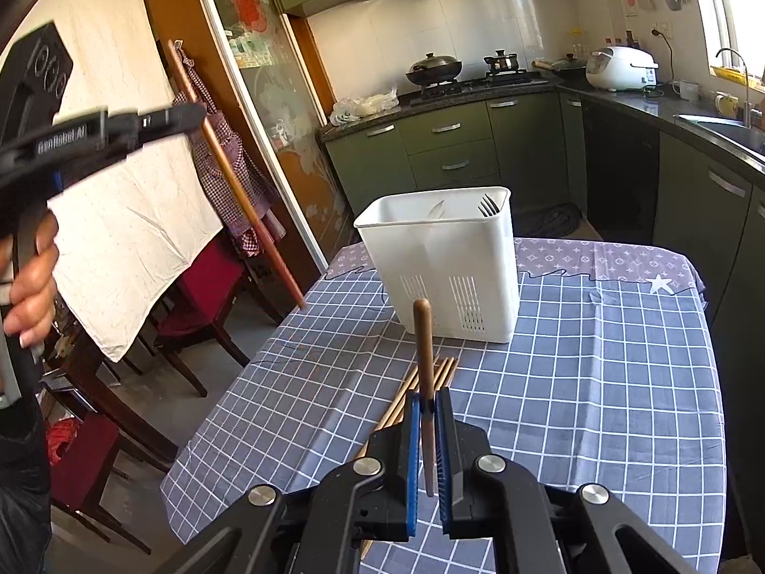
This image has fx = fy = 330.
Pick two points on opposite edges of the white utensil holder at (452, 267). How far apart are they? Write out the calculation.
Physical size: about 16.1 cm
Edges: (431, 191), (444, 337)
Apparent size = sqrt((444 - 431)^2 + (337 - 191)^2) = 147 px
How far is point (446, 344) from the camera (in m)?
0.381
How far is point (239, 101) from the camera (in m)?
0.893
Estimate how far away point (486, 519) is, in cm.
6.7
